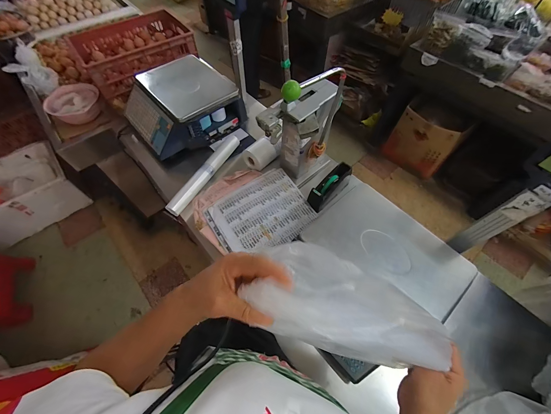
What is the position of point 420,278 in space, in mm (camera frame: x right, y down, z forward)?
(325, 161, 538)

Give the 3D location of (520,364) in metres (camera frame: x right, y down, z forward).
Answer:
(0.608, 0.389, 0.593)

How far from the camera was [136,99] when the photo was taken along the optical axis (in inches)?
36.05

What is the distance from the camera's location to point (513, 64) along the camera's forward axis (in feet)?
3.691

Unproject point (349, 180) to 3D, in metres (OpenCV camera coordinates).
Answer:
(0.261, -0.093, 0.845)

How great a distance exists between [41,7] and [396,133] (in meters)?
2.310

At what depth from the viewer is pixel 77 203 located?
1.692 meters

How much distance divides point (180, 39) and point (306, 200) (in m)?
0.873

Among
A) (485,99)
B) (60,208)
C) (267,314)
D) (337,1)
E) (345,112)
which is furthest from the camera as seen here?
(345,112)

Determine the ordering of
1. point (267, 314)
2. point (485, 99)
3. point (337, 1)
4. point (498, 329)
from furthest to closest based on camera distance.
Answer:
point (337, 1) → point (485, 99) → point (498, 329) → point (267, 314)

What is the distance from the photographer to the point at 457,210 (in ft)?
5.489

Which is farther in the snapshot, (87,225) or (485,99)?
(87,225)

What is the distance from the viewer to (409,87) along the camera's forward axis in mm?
1518

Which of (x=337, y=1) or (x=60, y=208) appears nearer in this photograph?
(x=337, y=1)

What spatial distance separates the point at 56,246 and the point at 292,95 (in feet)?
6.434

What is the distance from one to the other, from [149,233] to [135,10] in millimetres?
1430

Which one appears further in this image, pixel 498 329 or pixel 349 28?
pixel 349 28

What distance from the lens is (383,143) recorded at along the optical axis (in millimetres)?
1897

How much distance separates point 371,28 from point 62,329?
2.759m

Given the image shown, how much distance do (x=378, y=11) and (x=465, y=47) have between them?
732 mm

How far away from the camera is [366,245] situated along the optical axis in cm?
57.5

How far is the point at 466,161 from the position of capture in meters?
1.538

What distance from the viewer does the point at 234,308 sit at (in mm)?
234
